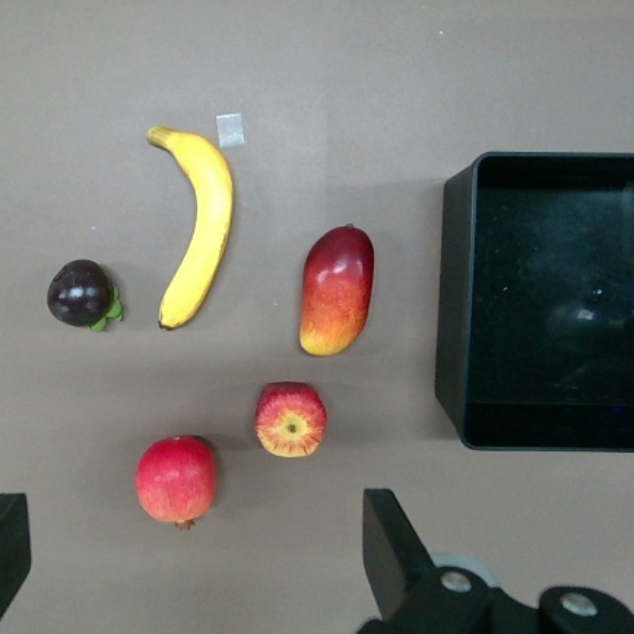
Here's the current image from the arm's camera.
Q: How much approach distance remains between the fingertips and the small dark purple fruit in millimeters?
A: Roughly 347mm
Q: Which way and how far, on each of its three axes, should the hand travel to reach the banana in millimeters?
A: Left: 26mm, up: 153mm, forward: 364mm
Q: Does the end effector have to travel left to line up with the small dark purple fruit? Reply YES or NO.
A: YES
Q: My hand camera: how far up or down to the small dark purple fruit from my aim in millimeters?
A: Up: 24mm
